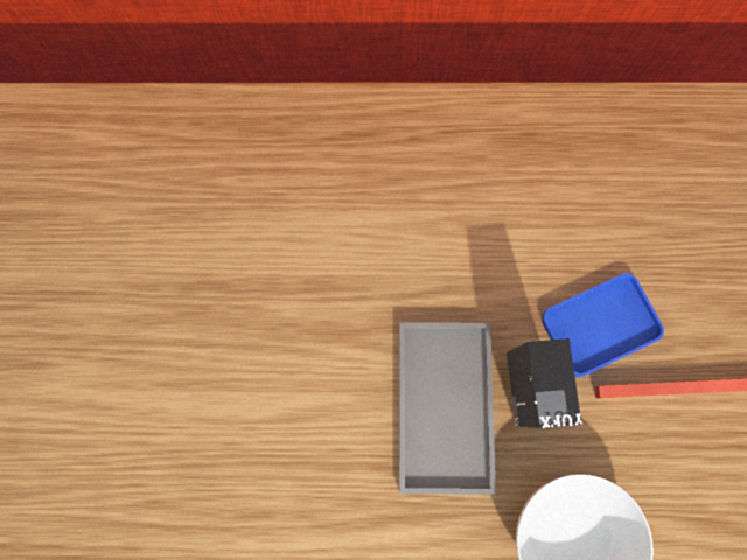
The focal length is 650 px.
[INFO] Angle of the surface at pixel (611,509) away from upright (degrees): 37 degrees
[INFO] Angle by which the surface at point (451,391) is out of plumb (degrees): 90 degrees
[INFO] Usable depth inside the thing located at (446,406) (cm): 1.0 centimetres
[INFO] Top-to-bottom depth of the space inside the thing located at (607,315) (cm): 1.0 centimetres
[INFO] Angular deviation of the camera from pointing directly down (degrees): 12 degrees
